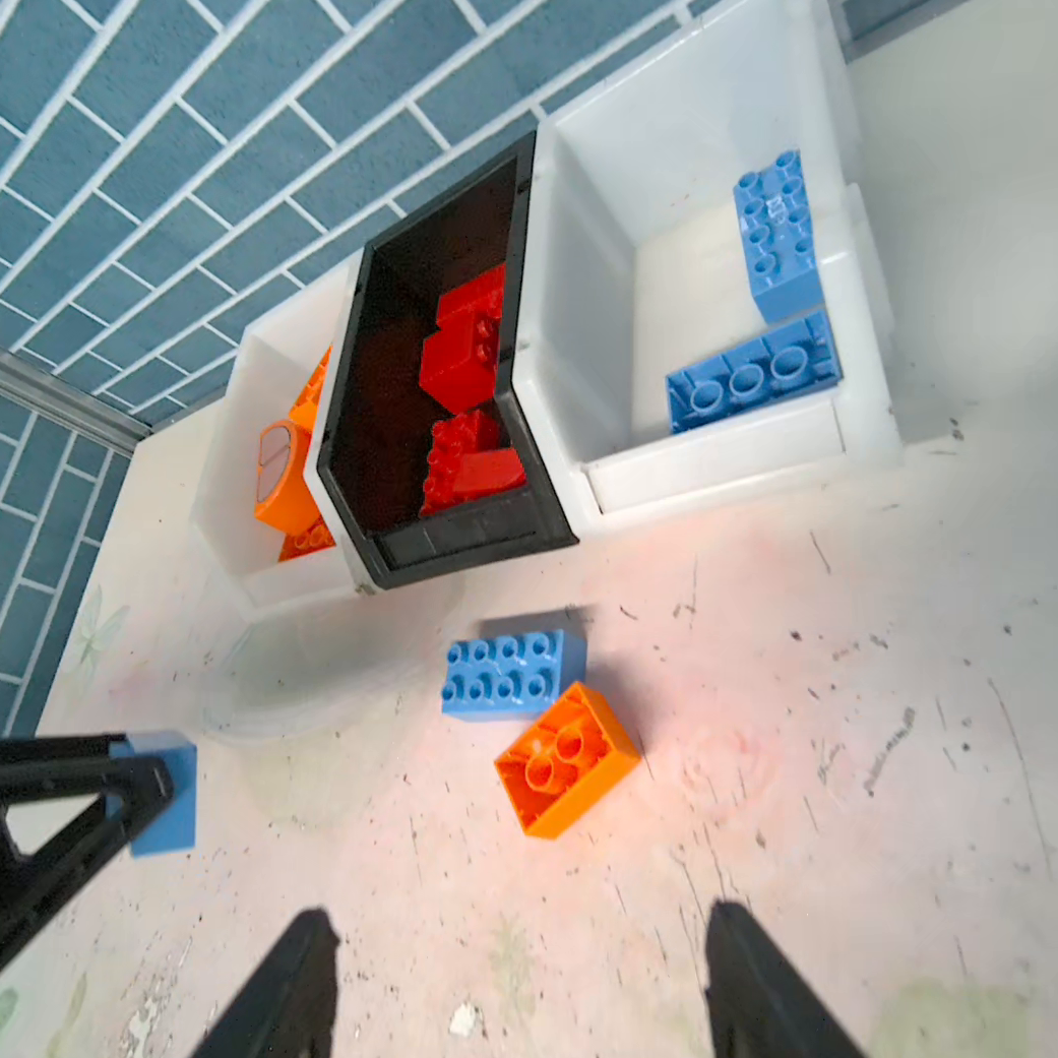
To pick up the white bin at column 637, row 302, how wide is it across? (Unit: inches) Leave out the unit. 4.9
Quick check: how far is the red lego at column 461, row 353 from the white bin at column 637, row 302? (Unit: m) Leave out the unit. 0.097
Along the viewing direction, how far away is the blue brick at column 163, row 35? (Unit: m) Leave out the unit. 0.394
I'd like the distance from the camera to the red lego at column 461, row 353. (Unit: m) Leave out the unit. 0.379
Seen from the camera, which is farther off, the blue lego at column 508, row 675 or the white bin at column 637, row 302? white bin
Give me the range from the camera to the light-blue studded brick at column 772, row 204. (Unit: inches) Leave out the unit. 11.6
